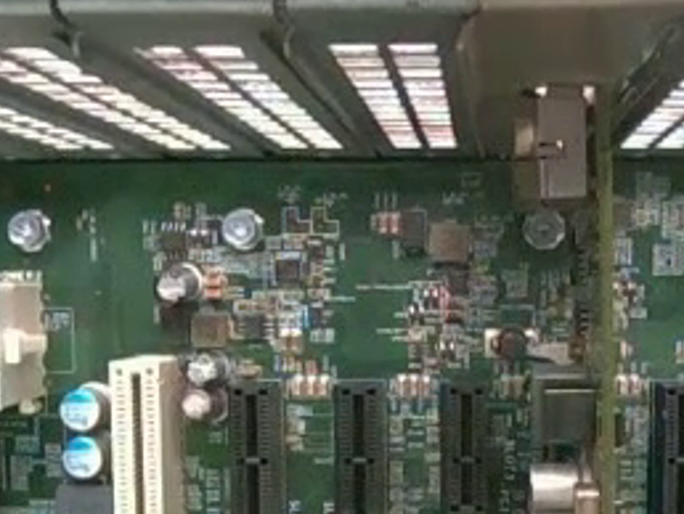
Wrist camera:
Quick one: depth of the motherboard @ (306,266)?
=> 20.8 cm
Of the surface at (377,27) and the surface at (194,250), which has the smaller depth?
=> the surface at (377,27)
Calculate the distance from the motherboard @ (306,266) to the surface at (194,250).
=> 2.2 cm
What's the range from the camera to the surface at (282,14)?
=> 10.2 cm
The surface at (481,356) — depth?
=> 20.3 cm
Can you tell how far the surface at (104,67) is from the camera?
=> 12.5 cm
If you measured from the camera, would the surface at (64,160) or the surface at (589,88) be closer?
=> the surface at (589,88)
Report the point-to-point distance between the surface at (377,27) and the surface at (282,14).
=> 0.9 cm
